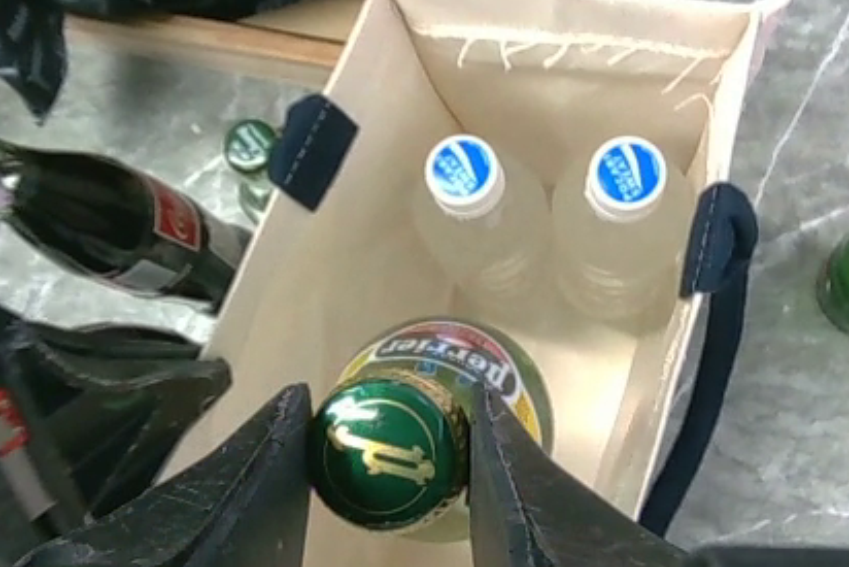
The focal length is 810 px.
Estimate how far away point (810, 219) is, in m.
0.50
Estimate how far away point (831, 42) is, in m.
0.51
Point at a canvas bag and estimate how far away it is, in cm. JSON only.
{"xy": [540, 71], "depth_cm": 32.2}
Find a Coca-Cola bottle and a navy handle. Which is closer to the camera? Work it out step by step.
Coca-Cola bottle: pixel (120, 227), depth ≈ 38.6 cm
Navy handle: pixel (724, 231), depth ≈ 25.4 cm
Compare the depths: 25.4 < 38.6
Closer: navy handle
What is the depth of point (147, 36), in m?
0.57
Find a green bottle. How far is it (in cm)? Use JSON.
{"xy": [398, 407], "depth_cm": 13.0}
